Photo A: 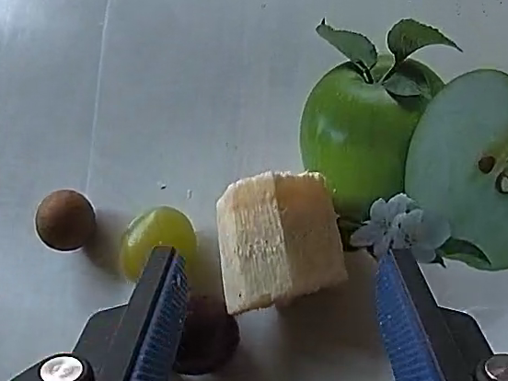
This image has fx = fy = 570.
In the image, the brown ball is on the left.
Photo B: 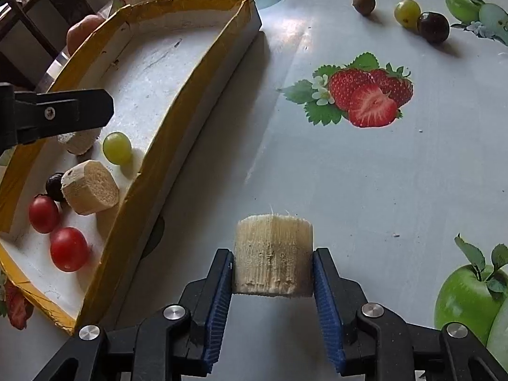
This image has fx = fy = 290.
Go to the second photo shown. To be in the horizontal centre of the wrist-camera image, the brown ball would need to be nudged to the left.
